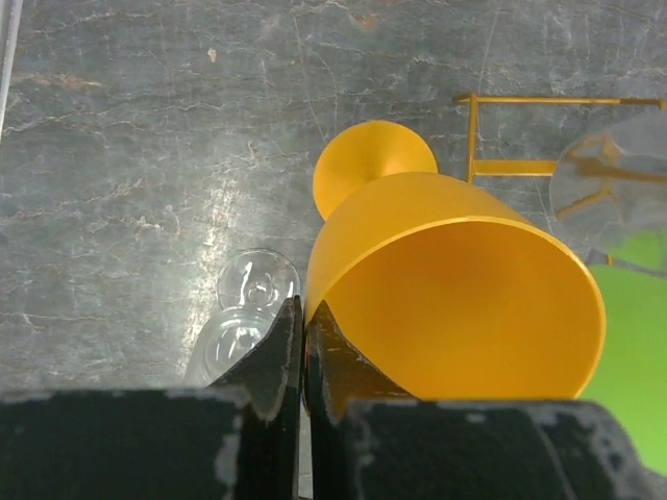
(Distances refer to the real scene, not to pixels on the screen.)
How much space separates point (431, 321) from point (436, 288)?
14 millimetres

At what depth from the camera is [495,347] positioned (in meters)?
0.16

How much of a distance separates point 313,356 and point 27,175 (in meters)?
0.37

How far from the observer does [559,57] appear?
1.269 ft

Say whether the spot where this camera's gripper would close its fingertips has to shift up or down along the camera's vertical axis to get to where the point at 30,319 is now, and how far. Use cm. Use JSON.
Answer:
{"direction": "down", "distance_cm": 4.2}

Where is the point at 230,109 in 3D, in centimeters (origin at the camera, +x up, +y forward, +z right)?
(11.5, 36.8, -8.5)

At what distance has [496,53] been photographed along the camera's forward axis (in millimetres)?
381

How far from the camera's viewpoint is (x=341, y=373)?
0.281 ft

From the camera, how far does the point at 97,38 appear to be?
1.138 feet

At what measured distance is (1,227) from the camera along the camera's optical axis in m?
0.37

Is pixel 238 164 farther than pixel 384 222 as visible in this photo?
Yes

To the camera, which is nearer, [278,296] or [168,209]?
[168,209]

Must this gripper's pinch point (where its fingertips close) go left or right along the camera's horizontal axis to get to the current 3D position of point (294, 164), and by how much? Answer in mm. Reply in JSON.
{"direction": "left", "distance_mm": 24}

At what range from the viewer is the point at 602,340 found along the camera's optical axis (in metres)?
0.12

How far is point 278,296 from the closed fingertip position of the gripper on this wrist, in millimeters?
257

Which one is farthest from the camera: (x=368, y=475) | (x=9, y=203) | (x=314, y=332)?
(x=9, y=203)

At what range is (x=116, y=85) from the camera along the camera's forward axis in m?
0.35

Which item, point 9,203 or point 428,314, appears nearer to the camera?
point 428,314

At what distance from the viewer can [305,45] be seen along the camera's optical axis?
14.33 inches

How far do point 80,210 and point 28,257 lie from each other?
0.06 m

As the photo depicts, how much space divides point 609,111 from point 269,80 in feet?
0.96

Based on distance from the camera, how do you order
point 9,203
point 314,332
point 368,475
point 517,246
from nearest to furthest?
1. point 368,475
2. point 314,332
3. point 517,246
4. point 9,203

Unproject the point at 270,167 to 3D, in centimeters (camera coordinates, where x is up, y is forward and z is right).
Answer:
(7.0, 38.0, -5.4)

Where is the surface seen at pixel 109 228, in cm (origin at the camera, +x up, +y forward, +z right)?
(1.8, 37.6, -19.1)

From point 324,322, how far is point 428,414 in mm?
86

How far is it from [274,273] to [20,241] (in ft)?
0.72

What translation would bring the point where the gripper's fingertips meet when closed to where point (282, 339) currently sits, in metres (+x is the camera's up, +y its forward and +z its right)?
(-0.002, -0.043, -0.003)
